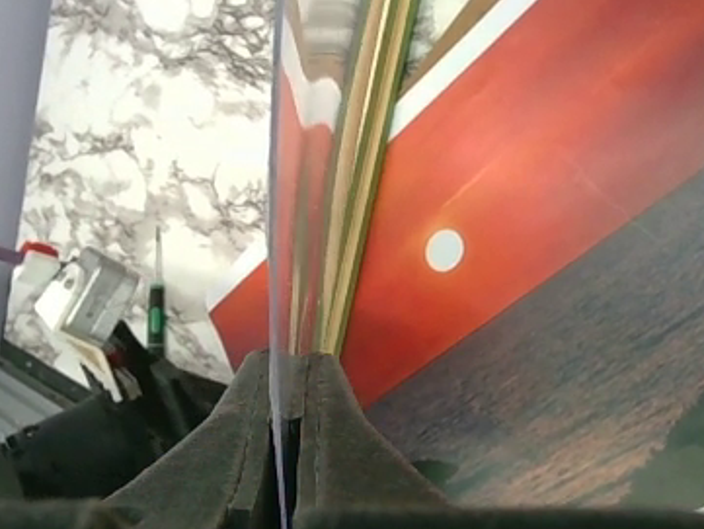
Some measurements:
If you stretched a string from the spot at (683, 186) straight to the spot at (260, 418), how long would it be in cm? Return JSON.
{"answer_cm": 32.8}
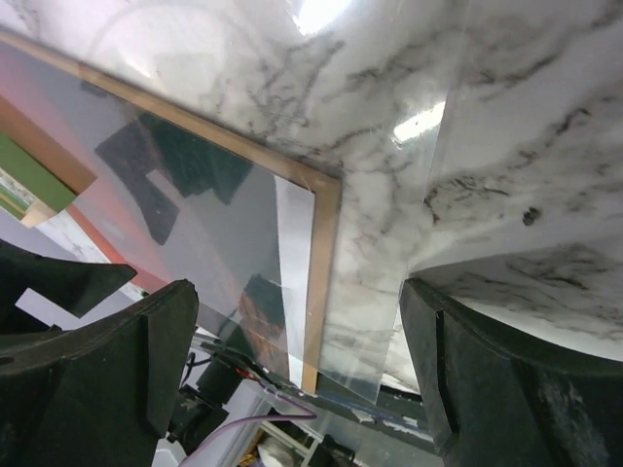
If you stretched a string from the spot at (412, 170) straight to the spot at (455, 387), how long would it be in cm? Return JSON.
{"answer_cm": 5.7}
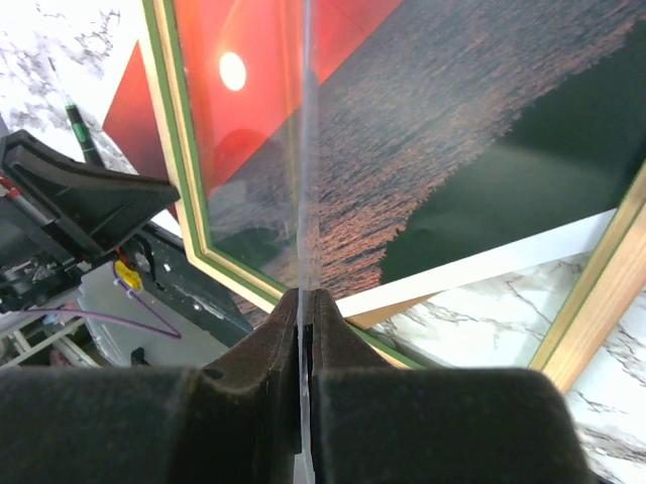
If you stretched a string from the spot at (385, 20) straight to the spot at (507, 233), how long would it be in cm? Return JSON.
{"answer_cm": 12.8}
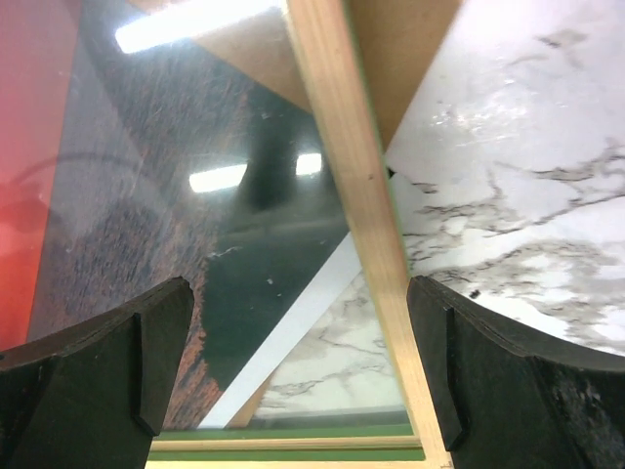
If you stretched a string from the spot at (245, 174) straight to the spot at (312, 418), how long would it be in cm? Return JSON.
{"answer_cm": 18.6}
